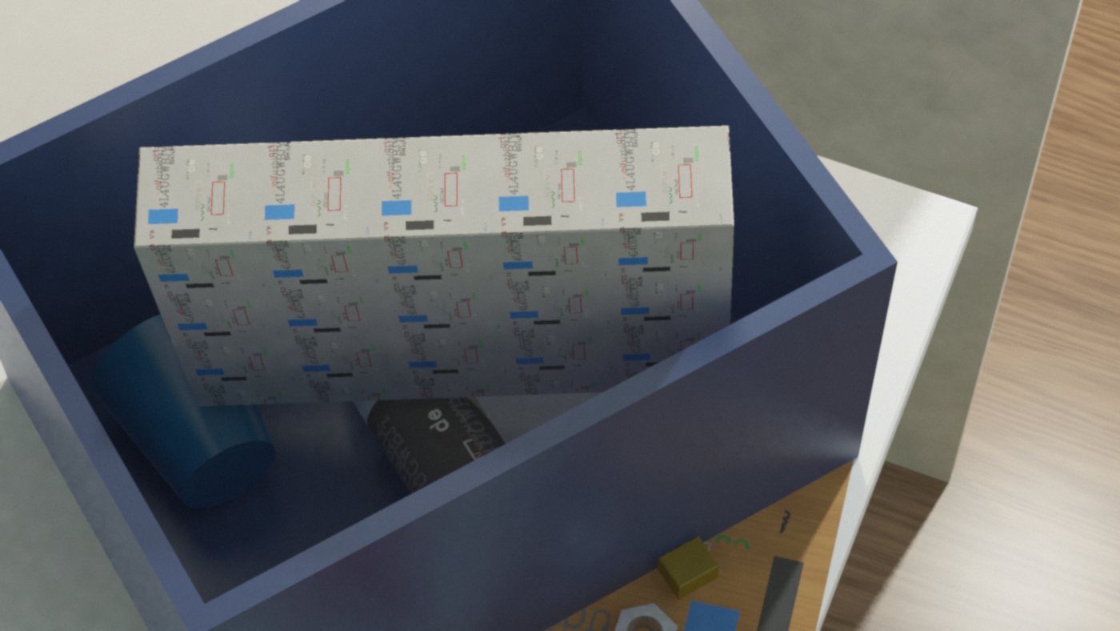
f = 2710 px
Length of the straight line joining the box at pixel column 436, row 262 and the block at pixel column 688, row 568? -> 0.27 m
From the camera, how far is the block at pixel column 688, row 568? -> 1.51 m
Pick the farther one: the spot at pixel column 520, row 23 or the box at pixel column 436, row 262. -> the spot at pixel column 520, row 23
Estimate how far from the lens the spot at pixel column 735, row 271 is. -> 1.56 m
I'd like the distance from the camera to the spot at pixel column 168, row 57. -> 1.70 m
